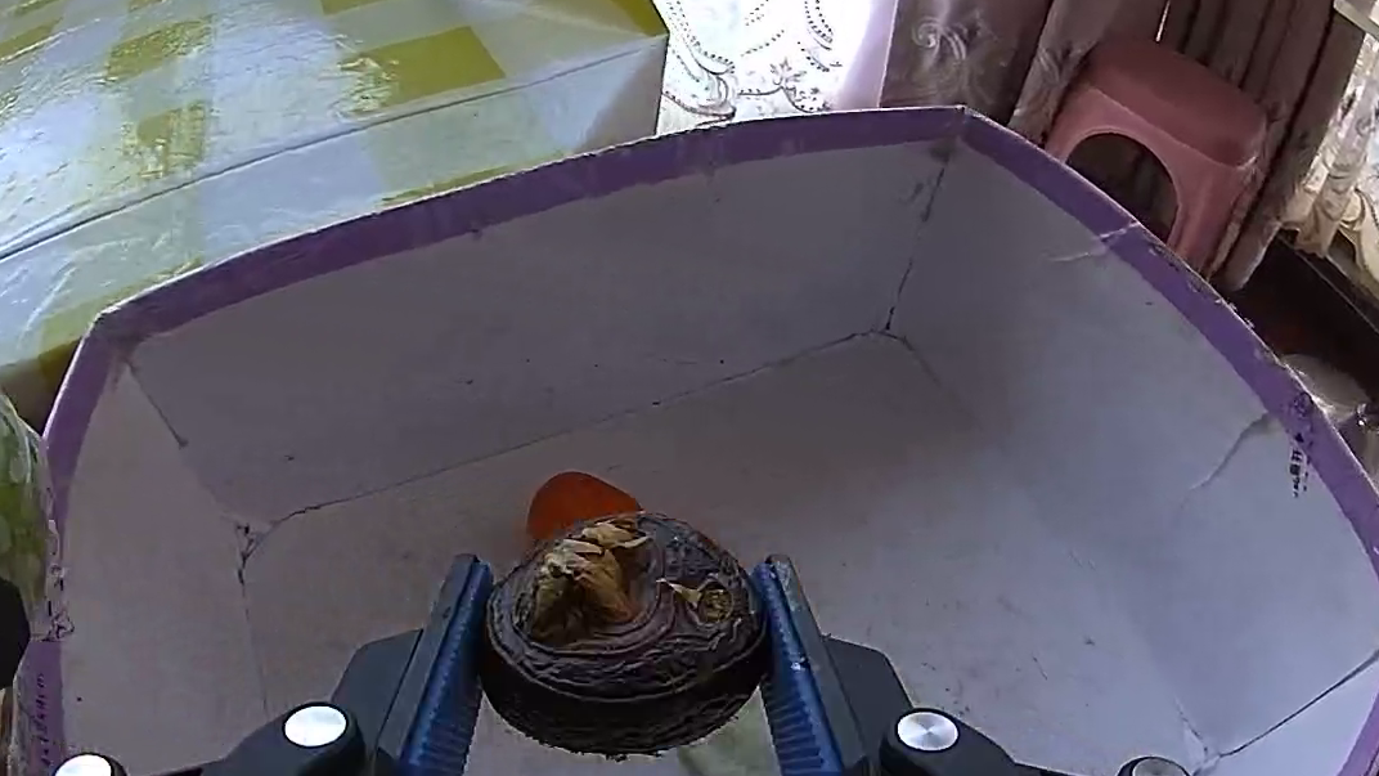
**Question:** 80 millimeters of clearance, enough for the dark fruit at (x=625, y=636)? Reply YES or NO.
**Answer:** YES.

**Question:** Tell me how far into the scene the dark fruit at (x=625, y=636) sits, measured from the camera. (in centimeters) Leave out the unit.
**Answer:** 9.8

